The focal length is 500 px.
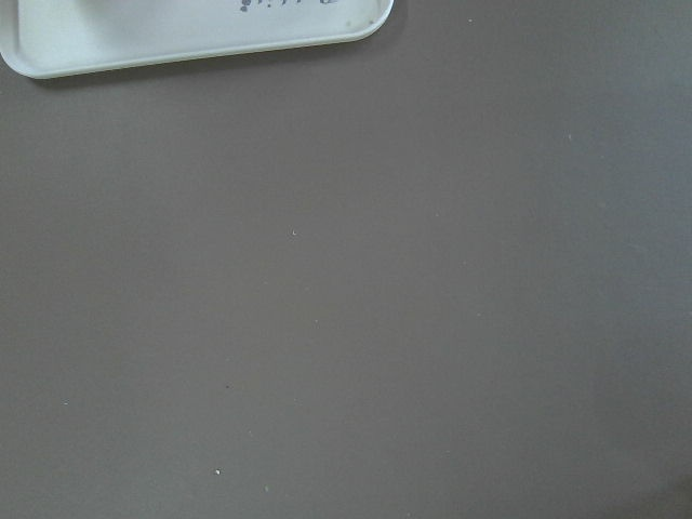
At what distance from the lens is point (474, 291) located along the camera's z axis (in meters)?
0.356

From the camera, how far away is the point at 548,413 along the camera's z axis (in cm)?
34.7

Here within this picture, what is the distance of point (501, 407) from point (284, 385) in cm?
15.3

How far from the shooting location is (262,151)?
0.376 meters

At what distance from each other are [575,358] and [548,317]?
33 mm

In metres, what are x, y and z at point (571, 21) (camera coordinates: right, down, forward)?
(0.164, -0.176, 0.365)

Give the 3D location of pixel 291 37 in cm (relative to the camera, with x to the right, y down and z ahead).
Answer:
(-4.1, -16.8, 37.5)

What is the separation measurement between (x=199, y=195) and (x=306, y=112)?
0.101 metres

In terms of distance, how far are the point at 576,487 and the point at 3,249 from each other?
454 mm

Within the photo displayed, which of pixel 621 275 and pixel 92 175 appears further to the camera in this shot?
pixel 92 175

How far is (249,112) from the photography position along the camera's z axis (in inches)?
14.92

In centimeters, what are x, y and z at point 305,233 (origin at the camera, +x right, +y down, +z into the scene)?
(-3.0, -2.2, 36.9)

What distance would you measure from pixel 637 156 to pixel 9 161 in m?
0.470

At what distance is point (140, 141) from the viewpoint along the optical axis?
384mm

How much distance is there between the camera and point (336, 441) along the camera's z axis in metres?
0.356

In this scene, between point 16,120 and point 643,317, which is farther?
point 16,120

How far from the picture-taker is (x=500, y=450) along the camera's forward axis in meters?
0.347

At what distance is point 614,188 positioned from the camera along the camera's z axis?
1.161ft

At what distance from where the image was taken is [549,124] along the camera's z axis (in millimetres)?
361

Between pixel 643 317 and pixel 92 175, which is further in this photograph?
pixel 92 175

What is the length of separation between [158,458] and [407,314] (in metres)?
0.209
